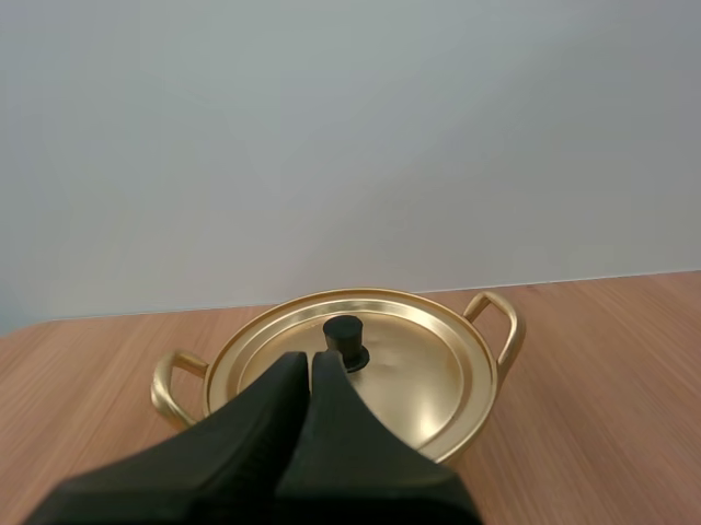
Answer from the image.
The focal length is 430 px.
- width of the small black knob at column 344, row 339: 2 centimeters.
- the small black knob at column 344, row 339 size along longest axis: 3 centimeters.
